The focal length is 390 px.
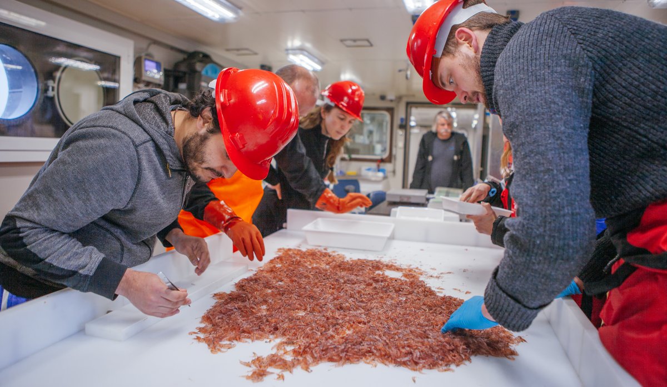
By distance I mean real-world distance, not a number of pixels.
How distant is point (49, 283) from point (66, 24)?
267cm

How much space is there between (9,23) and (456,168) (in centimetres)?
499

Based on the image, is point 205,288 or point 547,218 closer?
point 547,218

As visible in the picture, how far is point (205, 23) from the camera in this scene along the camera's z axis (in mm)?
4172

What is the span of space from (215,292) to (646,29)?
55.6 inches

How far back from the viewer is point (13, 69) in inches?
110

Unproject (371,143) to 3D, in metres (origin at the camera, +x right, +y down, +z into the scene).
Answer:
(0.91, -1.21, 9.30)

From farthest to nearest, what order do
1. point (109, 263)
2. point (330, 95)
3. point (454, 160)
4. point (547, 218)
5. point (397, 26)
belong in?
point (454, 160) → point (397, 26) → point (330, 95) → point (109, 263) → point (547, 218)

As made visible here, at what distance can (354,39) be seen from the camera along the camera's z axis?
14.9ft

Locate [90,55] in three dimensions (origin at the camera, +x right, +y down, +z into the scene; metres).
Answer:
(-2.06, -1.17, 3.29)

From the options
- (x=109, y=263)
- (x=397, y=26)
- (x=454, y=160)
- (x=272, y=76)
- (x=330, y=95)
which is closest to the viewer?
(x=109, y=263)

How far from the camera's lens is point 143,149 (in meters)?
1.14

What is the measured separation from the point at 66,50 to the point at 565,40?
3598 mm

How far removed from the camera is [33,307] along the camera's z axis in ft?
3.23

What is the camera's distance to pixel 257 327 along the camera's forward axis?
1.14m

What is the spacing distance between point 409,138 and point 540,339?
7.93m

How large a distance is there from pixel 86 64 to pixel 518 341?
147 inches

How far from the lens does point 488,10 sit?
103cm

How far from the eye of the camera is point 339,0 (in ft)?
10.9

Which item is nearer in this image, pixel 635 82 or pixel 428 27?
pixel 635 82

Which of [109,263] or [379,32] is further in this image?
[379,32]

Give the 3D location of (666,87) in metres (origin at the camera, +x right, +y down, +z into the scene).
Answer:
(0.60, -0.19, 0.70)

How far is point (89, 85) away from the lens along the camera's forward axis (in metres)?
3.43
